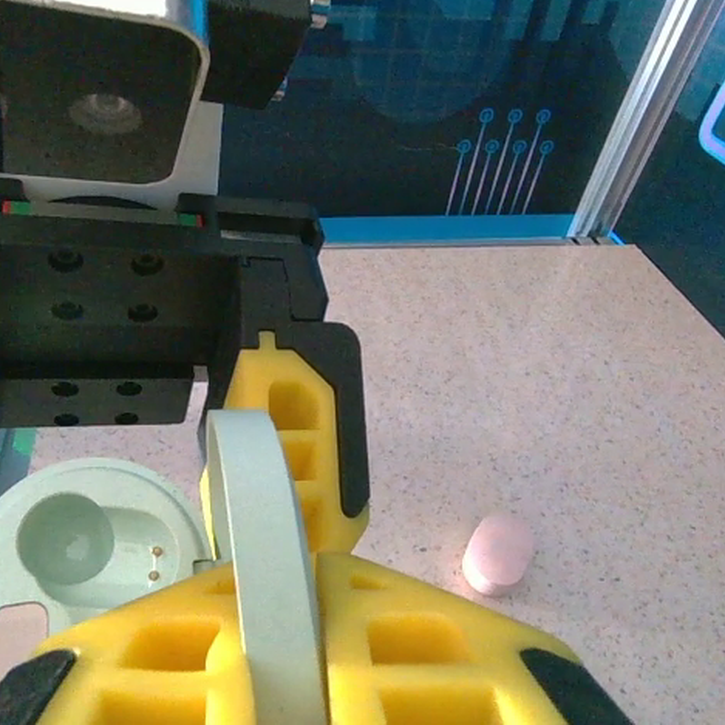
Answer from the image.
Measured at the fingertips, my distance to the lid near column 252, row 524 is 28 millimeters.
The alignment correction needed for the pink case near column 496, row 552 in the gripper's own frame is 146 millimeters right and 236 millimeters down.
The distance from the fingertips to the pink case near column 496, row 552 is 374 millimeters.
